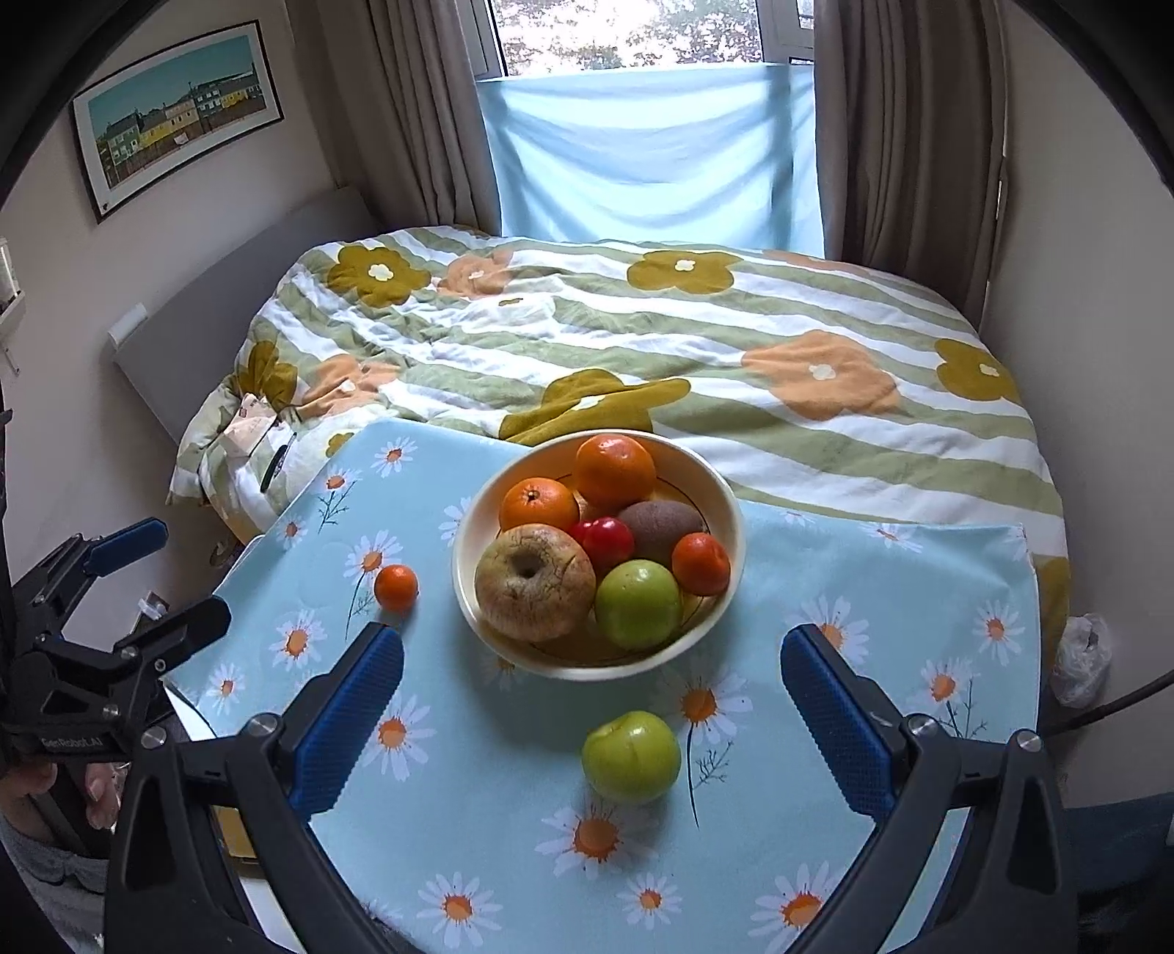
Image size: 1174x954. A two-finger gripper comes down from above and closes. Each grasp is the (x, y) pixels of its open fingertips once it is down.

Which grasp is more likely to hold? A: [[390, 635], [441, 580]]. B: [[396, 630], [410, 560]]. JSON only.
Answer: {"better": "B", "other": "slips"}

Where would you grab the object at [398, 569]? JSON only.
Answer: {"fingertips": [[378, 620], [428, 568]]}

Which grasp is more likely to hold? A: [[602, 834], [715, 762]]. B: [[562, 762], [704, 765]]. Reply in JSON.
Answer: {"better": "B", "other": "slips"}

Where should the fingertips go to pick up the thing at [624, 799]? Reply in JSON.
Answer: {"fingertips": [[576, 795], [687, 725]]}

